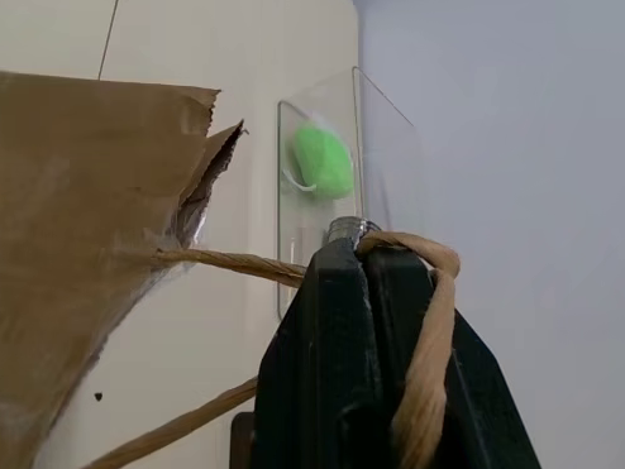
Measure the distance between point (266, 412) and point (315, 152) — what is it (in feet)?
1.416

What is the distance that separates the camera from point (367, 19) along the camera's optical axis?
2.452 ft

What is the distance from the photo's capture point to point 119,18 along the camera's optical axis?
13.90 inches

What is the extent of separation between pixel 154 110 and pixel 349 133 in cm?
35.1

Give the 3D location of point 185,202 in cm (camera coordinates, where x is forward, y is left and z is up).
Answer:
(11.2, 2.9, 0.7)

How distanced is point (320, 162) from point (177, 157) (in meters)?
0.370

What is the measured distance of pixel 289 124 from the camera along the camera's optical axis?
50.5 cm

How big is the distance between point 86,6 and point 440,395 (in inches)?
14.41

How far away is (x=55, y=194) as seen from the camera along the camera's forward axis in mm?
128

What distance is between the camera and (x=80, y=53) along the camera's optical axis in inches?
12.61

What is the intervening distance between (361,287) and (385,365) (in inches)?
0.48

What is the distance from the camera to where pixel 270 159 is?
18.90 inches

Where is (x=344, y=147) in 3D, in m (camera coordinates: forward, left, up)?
(0.467, -0.031, 0.082)

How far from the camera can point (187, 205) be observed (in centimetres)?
11.2

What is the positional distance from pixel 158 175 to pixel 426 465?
0.086 m

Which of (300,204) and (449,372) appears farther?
(300,204)

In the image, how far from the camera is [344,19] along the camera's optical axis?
28.63 inches

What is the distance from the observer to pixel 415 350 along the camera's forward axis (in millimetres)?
63

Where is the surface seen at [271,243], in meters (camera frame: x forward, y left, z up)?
(0.455, 0.037, -0.008)
